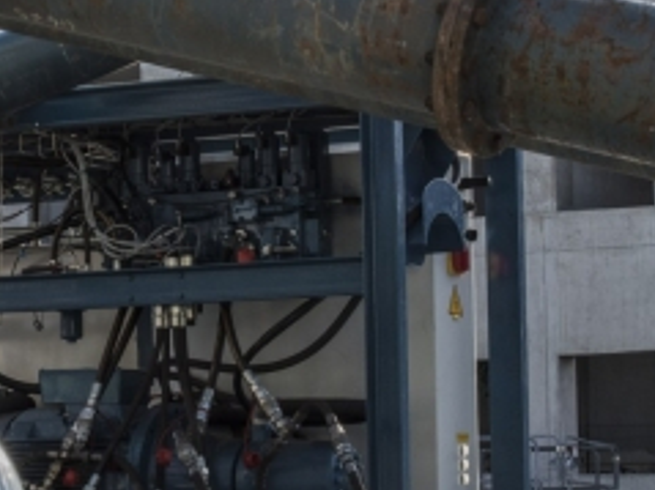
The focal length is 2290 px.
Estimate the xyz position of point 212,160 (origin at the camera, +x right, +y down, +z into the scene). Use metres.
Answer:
(-0.69, -0.51, 13.79)

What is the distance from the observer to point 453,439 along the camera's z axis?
44.3 feet

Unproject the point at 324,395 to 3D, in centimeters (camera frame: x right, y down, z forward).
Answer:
(-2, 86, 1308)

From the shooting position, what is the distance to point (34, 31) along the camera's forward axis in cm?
645

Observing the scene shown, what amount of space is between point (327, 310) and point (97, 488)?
1659mm

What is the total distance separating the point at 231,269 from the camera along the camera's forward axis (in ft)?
40.5

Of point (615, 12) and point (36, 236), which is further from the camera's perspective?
point (36, 236)

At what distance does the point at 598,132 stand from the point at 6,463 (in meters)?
3.23

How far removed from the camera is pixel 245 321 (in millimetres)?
13287

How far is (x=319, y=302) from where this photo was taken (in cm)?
1309

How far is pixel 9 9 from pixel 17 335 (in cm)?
780

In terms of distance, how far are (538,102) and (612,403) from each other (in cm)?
3438

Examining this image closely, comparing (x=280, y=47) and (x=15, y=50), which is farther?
(x=15, y=50)

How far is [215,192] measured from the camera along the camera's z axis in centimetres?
1314

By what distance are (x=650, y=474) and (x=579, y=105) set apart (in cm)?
2902

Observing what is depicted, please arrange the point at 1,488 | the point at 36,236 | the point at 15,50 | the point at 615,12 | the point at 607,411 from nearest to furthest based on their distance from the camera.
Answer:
the point at 1,488 → the point at 615,12 → the point at 15,50 → the point at 36,236 → the point at 607,411

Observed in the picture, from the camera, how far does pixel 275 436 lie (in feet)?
41.4

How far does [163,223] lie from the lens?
13187mm

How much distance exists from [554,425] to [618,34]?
2913 cm

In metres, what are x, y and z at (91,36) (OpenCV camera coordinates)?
(-0.65, -0.57, 6.28)

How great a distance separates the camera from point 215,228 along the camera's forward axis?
42.9 ft

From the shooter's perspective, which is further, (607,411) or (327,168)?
(607,411)

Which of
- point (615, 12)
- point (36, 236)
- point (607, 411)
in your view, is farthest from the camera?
point (607, 411)
